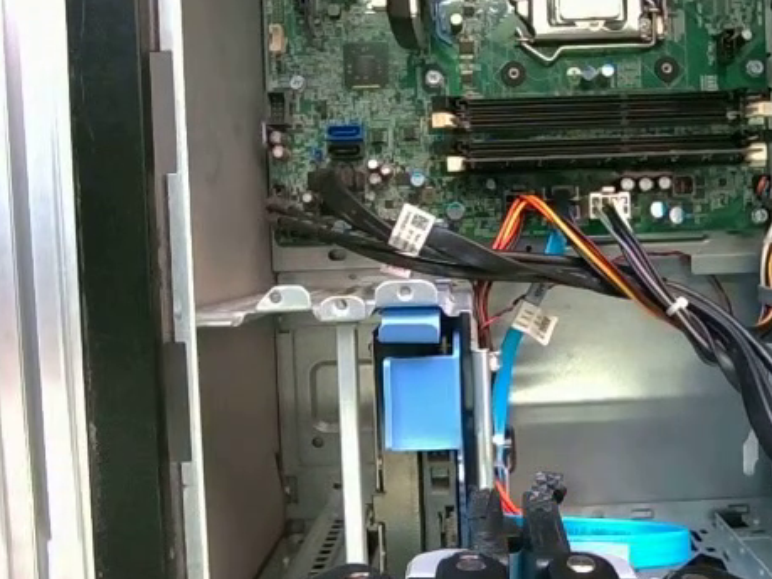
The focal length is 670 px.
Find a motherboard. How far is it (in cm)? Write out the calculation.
Location: (500, 22)
Edge pixels: (266, 42), (764, 42)
Size in pixels = 764 - 266 = 498 px
Real size ~ 24.4 cm
Depth = focal length * real size / size in pixels = 670 * 24.4 / 498 = 32.8 cm
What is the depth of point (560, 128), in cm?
31.8
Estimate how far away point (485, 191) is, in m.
0.324
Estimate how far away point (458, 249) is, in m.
0.258
